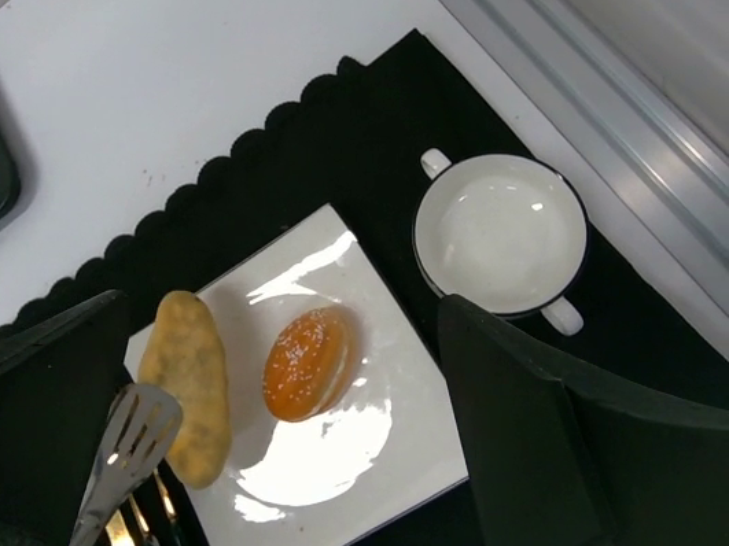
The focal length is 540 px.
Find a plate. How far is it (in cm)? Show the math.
Location: (306, 487)
Edge pixels: (222, 275), (365, 533)
Size in the image = sqrt((365 - 222)^2 + (533 - 275)^2) = 295 px
Actual size ≈ 21.3 cm
Distance from the camera = focal length * actual size / size in the image = 540 * 21.3 / 295 = 39.0 cm
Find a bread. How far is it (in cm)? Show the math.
Location: (312, 364)
Edge pixels: (262, 379), (358, 349)
Size in the image = sqrt((358 - 262)^2 + (379 - 349)^2) = 101 px
Actual size ≈ 7.1 cm
Distance from the camera = focal length * actual size / size in the image = 540 * 7.1 / 101 = 38.0 cm
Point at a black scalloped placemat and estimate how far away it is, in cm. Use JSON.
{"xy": [342, 146], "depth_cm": 43.7}
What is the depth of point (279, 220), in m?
0.438
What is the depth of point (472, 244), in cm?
37.7
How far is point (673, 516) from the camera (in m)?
0.058
